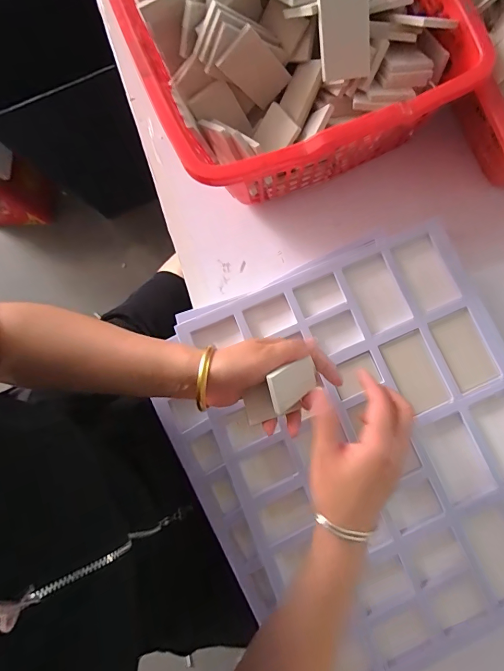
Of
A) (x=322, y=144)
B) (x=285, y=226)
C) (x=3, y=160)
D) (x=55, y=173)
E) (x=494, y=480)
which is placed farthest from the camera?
(x=55, y=173)

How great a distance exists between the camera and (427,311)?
16.79 inches

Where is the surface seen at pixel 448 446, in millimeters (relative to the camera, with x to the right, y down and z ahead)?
(228, 124, 419)

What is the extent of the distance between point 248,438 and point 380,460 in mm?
180

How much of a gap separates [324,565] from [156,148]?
56.0 cm

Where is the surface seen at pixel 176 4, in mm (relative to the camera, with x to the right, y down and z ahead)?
(-79, -356, 382)

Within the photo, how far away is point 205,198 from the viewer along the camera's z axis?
53.2 centimetres

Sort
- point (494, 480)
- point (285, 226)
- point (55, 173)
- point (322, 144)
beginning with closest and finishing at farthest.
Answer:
point (322, 144) < point (494, 480) < point (285, 226) < point (55, 173)

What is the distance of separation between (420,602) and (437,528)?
72 millimetres

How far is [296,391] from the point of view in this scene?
0.362m

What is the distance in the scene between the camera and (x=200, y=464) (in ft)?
1.511

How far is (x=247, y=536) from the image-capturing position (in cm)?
45.4

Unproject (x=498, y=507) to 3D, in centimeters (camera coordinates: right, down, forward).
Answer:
(27.7, 18.9, 40.7)

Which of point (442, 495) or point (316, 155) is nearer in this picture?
point (316, 155)

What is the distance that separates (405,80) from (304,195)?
0.621 ft

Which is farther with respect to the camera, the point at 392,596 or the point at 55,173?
the point at 55,173

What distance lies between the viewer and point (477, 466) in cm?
41.0

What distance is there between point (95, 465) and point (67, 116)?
1.081 m

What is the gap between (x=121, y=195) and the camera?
1.379m

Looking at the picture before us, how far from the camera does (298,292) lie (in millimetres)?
447

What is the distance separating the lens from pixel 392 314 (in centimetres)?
43.3

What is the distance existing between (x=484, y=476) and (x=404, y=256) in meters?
0.267

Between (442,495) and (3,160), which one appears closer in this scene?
(442,495)
